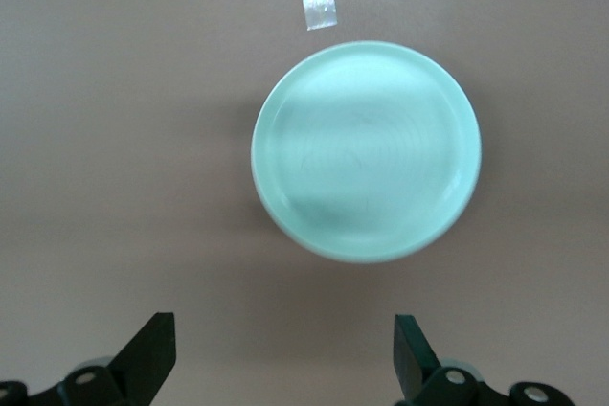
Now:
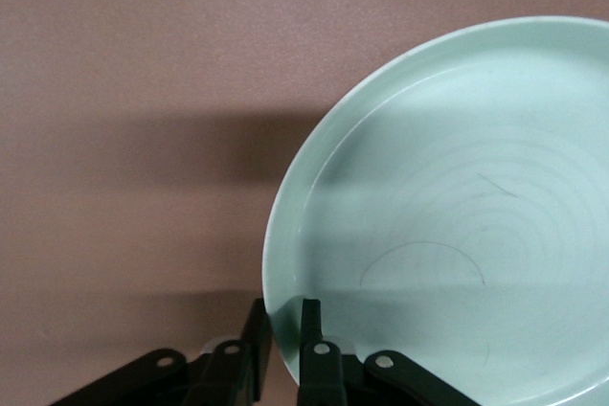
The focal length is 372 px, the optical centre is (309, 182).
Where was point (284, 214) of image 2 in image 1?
[264, 126]
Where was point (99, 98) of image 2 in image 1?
[177, 73]
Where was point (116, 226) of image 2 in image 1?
[186, 134]
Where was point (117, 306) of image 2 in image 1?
[187, 175]
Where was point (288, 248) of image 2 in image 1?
[267, 144]
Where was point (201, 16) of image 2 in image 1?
[222, 35]
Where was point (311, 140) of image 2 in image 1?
[273, 90]
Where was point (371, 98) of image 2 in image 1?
[301, 69]
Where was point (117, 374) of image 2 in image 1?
on the gripper
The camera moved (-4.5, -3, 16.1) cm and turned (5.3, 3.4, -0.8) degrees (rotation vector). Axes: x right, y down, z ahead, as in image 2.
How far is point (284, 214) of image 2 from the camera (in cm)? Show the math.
In image 1: (264, 126)
Lens distortion: small
Corrected for the turn = (264, 126) rotated by (-5.3, -3.4, 0.8) degrees = (242, 160)
Disparity in y = 160 - 214 = -54 px
Pixels from centre = 160 - 182 = -22 px
Depth = (focal length × move down - pixels from centre × move ahead) / disparity = (372 × (-3) - (-22) × 16.1) / (-54) = (-1116 - (-354.2)) / (-54) = -761.8 / (-54) = 14.1 cm
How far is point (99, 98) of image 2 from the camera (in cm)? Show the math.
In image 1: (177, 73)
Lens distortion: small
Corrected for the turn = (177, 73) rotated by (-5.3, -3.4, 0.8) degrees = (156, 105)
Disparity in x = 156 - 99 = 57 px
Pixels from centre = 156 - 309 = -153 px
Depth = (focal length × move right - pixels from centre × move ahead) / disparity = (372 × (-4.5) - (-153) × 16.1) / 57 = (-1674 - (-2463.3)) / 57 = 789.3 / 57 = 13.8 cm
